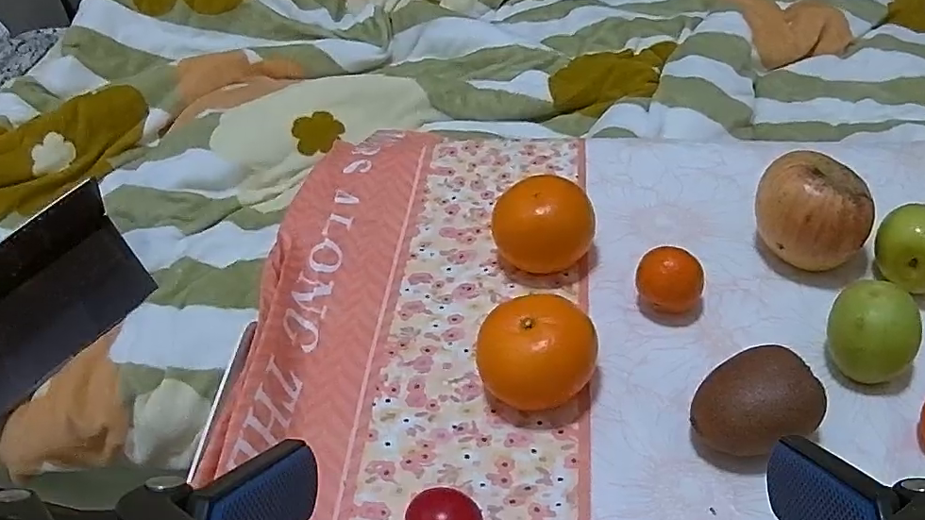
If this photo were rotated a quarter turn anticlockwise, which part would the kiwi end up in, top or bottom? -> Top.
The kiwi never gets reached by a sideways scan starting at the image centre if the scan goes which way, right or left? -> Left.
